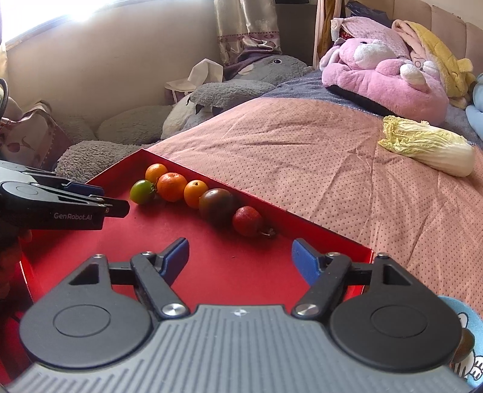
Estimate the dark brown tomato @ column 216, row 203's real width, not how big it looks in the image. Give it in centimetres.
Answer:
around 3.7 centimetres
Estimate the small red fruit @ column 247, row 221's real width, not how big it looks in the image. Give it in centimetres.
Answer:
around 3.2 centimetres
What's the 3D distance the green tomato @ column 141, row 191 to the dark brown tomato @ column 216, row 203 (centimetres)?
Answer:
around 10.0 centimetres
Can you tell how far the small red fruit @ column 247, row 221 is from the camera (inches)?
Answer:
around 8.6 inches
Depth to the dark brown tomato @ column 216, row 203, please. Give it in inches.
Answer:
around 9.0 inches
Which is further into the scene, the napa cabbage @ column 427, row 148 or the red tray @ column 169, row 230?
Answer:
the napa cabbage
